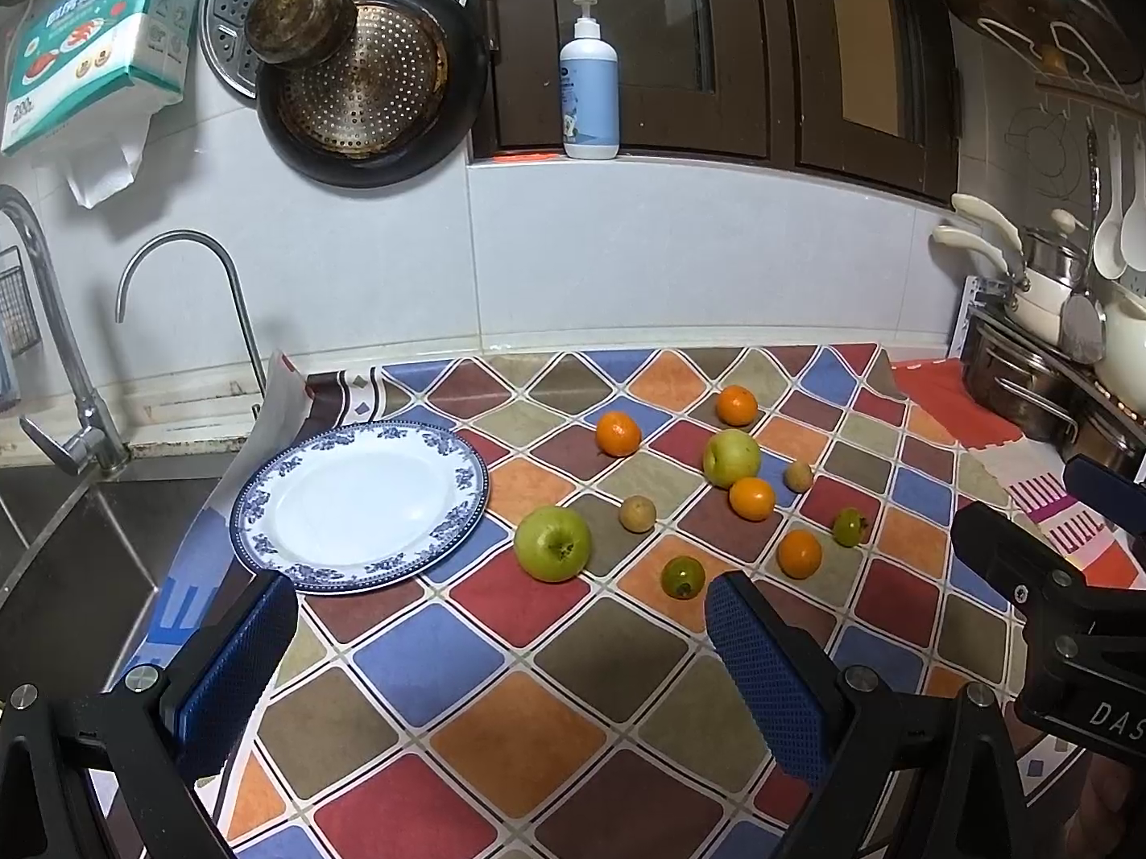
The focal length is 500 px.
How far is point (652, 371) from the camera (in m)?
0.526
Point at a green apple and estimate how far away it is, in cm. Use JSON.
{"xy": [553, 538], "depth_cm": 30.1}
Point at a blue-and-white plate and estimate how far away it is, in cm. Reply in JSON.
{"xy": [361, 505], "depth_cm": 39.6}
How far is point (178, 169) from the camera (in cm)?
41.5
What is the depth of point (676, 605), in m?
0.293
